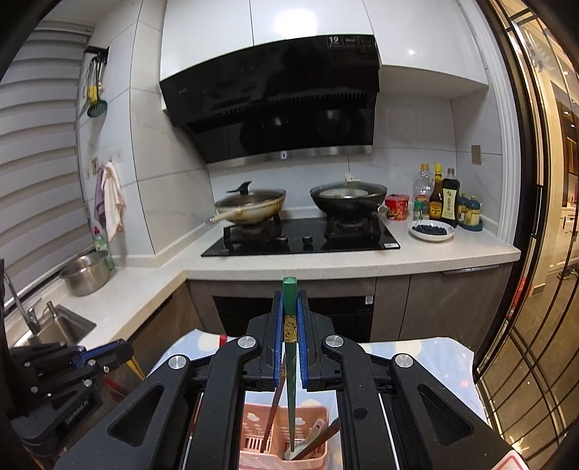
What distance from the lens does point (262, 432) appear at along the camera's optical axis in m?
0.237

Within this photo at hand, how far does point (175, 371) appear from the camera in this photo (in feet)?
0.199

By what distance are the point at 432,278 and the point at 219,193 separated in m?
1.176

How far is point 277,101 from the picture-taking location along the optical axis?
76.5cm

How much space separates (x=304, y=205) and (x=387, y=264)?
0.677m

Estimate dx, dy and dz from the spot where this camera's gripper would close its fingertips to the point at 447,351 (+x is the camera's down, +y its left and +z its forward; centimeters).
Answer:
(19.9, -33.9, 23.0)

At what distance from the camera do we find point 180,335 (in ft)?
2.359

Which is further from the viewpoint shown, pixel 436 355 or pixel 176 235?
pixel 176 235

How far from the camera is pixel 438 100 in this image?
86.0 cm

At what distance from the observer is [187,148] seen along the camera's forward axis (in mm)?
999

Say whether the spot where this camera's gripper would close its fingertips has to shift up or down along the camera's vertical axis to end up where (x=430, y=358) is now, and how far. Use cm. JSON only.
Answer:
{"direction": "down", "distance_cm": 20.5}

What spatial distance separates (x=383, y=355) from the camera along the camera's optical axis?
1.292 ft

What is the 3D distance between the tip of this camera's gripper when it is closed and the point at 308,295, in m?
0.622

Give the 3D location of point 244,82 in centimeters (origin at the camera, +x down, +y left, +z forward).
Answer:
(-62.0, 18.1, 69.1)

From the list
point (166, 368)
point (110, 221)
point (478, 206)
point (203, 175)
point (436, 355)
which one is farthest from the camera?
point (203, 175)

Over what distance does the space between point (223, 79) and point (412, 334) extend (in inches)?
49.31

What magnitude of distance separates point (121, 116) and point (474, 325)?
1.714 m

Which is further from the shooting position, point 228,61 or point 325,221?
point 325,221

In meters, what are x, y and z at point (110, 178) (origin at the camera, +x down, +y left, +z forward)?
(-0.260, 0.729, 0.661)

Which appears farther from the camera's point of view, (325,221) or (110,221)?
(325,221)

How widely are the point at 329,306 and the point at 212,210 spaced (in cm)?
90.2

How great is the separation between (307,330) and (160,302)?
0.707 m

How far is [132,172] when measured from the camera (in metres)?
0.670

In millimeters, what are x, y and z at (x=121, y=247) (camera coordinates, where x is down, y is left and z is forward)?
(18, 771, 811)

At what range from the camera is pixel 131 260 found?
0.812 m

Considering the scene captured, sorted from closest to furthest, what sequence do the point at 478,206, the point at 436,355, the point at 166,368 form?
the point at 166,368, the point at 436,355, the point at 478,206

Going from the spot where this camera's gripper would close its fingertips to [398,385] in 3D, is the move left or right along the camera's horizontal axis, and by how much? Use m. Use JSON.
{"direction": "right", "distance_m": 0.035}
